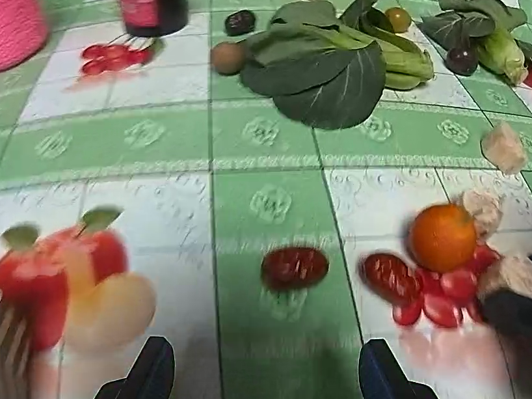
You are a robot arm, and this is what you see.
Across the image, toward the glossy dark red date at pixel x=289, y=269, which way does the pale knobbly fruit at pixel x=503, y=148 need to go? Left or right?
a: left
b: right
a: left
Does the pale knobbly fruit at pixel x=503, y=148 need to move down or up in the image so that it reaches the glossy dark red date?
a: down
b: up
a: down
